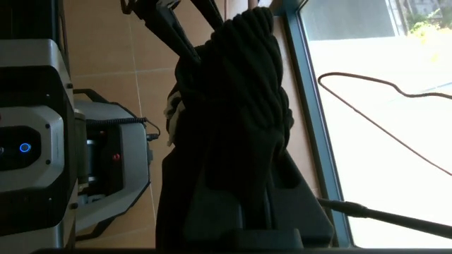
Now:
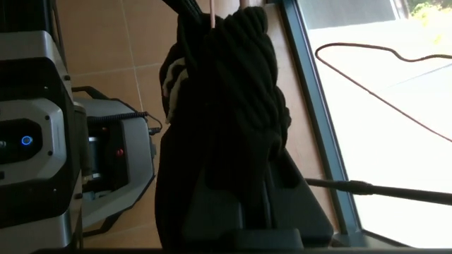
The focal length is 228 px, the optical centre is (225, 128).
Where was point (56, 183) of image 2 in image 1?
[52, 193]
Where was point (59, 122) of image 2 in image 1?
[59, 130]
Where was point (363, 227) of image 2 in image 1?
[355, 244]
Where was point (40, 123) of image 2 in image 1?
[40, 131]
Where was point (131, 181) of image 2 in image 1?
[126, 187]
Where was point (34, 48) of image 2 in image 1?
[38, 56]
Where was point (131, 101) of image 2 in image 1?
[131, 106]
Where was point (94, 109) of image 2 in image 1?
[93, 112]
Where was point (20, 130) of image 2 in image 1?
[19, 136]
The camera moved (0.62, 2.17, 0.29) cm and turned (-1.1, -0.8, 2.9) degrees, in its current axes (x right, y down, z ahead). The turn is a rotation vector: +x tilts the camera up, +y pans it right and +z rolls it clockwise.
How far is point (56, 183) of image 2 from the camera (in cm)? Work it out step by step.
Match in image 1: (52, 193)
Lens distortion: too large to triangulate
Estimated depth ≈ 38.2 cm
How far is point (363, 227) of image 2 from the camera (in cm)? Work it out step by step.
Match in image 1: (355, 244)
Lens distortion: small
Corrected for the turn = (355, 244) rotated by (1.1, 0.8, -2.9) degrees = (364, 233)
Parallax in y = 233 − 227 = 6 px, too small to triangulate
Estimated depth ≈ 130.8 cm
